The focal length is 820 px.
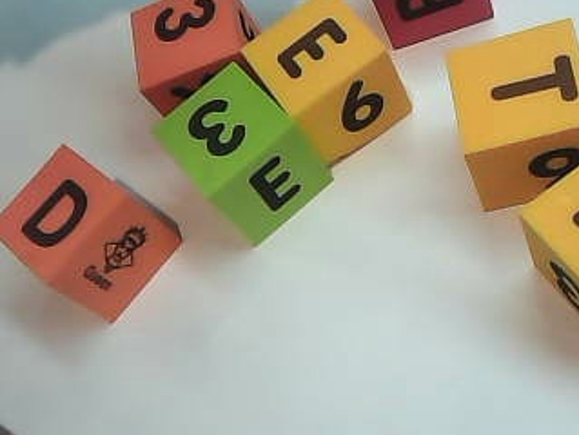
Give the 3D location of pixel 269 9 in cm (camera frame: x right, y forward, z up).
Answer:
(-1.1, 44.8, 11.3)

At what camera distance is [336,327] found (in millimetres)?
352

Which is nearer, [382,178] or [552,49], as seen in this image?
[552,49]

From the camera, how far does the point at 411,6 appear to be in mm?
378

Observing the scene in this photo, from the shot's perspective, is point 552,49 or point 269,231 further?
point 269,231

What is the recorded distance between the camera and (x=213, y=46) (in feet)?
1.249

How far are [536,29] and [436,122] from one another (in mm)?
72

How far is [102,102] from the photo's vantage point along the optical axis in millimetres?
464

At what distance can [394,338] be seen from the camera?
1.114 feet

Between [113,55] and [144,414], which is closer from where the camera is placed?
[144,414]

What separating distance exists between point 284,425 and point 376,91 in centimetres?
14.9

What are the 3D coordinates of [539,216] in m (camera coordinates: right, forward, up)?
(0.088, 0.286, 0.000)

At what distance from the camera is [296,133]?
0.351 meters

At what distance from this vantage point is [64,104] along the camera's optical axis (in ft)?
1.557

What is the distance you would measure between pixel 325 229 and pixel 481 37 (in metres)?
0.119

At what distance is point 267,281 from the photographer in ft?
1.227

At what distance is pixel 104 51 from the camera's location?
0.482 m

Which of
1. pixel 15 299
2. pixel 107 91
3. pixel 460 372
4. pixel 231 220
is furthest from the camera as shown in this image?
pixel 107 91

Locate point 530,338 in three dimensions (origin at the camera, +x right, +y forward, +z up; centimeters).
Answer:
(9.4, 31.9, -4.7)

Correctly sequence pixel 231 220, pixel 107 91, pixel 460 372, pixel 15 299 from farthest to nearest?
pixel 107 91, pixel 15 299, pixel 231 220, pixel 460 372

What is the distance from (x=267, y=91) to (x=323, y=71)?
32 mm

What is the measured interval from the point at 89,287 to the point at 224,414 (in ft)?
0.271

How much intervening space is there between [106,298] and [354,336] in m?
0.118
